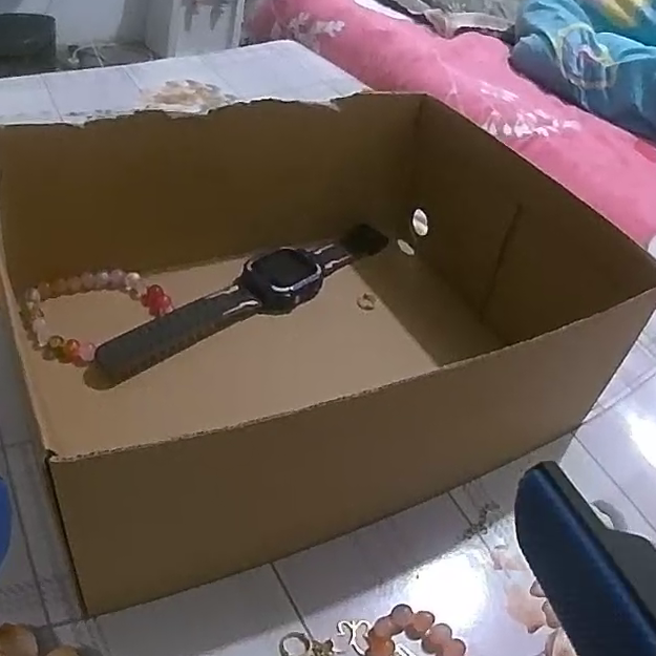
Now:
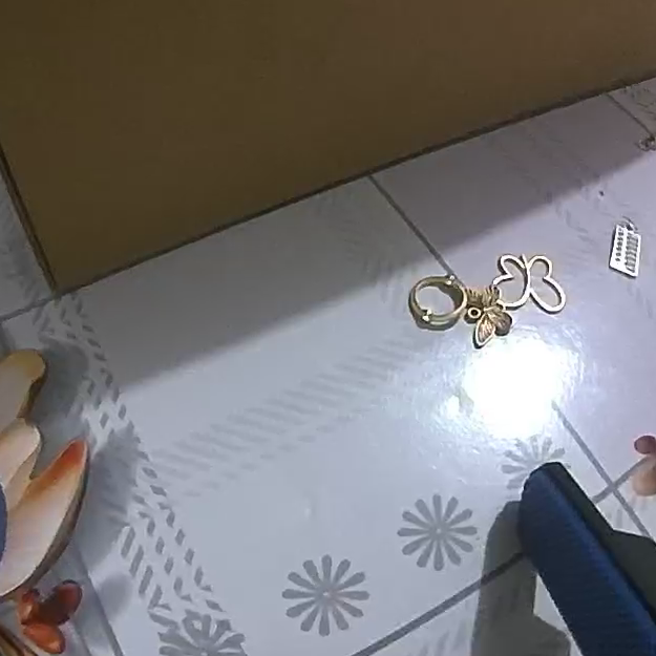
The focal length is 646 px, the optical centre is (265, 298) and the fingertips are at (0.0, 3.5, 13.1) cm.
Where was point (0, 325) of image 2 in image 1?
[52, 629]
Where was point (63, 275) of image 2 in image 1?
[92, 610]
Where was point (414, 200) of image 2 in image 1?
[295, 582]
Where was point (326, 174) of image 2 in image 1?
[245, 567]
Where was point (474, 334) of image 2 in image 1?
out of view
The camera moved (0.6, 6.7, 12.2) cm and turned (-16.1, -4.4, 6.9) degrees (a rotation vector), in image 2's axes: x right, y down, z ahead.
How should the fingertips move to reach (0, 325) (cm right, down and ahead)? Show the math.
Match in image 1: (52, 629)
Lens distortion: too large to triangulate
Depth ≈ 13.9 cm
Right of the camera ≈ -6.1 cm
Down from the camera ≈ 0.6 cm
Offset = (right, down, depth) - fingertips = (-6.1, 0.6, 13.9) - (0.0, 3.5, 13.1) = (-6.1, -2.9, 0.8) cm
Between the fingers? no
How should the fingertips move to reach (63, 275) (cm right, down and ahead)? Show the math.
Match in image 1: (92, 610)
Lens distortion: too large to triangulate
Depth ≈ 13.8 cm
Right of the camera ≈ -4.5 cm
Down from the camera ≈ -0.5 cm
Offset = (right, down, depth) - fingertips = (-4.5, -0.5, 13.8) - (0.0, 3.5, 13.1) = (-4.5, -4.0, 0.7) cm
Between the fingers? no
